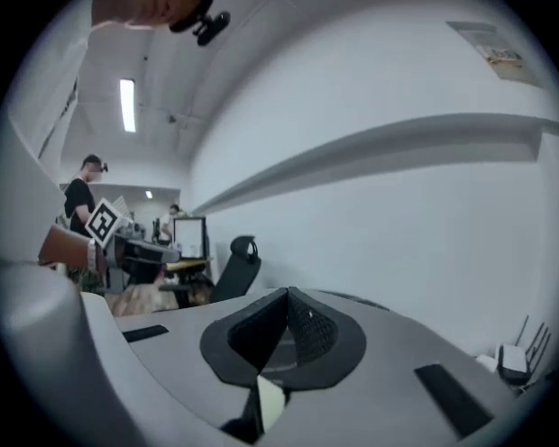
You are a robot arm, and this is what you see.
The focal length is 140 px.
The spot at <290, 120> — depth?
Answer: 74.1 cm
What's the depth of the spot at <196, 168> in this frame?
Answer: 252.1 cm
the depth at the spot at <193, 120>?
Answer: 190.7 cm
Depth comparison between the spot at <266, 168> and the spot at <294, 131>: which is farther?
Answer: the spot at <266, 168>
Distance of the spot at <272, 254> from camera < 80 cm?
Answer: no
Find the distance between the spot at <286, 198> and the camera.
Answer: 99.9 cm
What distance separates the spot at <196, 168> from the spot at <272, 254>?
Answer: 262.2 cm
